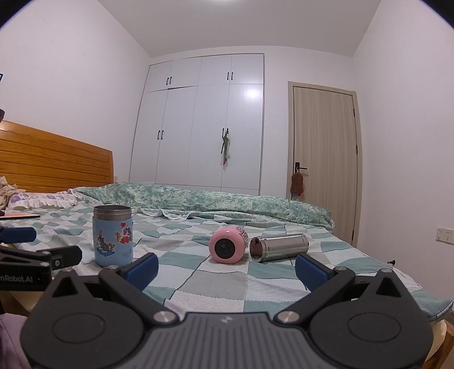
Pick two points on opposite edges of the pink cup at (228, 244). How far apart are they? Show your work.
Real size ≈ 8.2 cm
Endpoints: (208, 244), (246, 244)
Size in the image = 246 - 208 = 38 px
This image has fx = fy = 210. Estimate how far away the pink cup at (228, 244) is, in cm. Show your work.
Distance = focal length * real size / size in the image = 210 * 8.2 / 38 = 45.3 cm
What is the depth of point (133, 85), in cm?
229.2
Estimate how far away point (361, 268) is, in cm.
34.2
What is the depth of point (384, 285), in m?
0.070
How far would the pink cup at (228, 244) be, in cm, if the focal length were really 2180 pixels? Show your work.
Distance = focal length * real size / size in the image = 2180 * 8.2 / 38 = 470.4 cm
